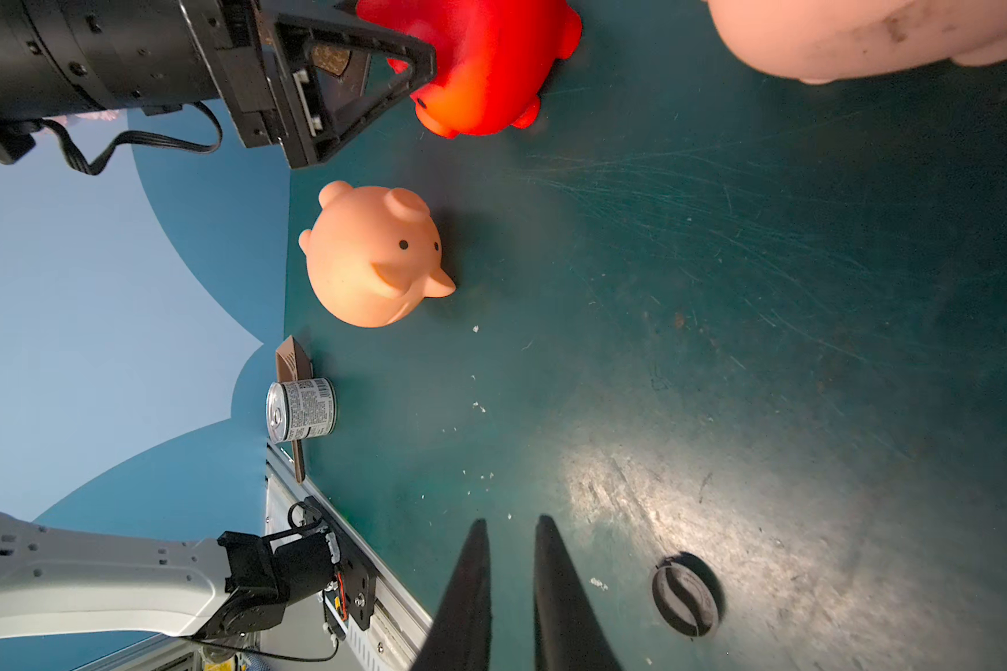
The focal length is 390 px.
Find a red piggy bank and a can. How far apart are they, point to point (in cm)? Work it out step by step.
Red piggy bank: at (497, 41), depth ~ 22.7 cm
Can: at (300, 400), depth ~ 49.8 cm
Gap in the image plane ~ 34.9 cm
Depth gap = 49.8 - 22.7 = 27.1 cm
Distance = sqrt(gap in the image plane**2 + depth gap**2) = sqrt(34.9**2 + 27.1**2) = 44.2 cm
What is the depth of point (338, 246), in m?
0.29
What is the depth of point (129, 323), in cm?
57.2
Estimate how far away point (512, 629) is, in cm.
29.8
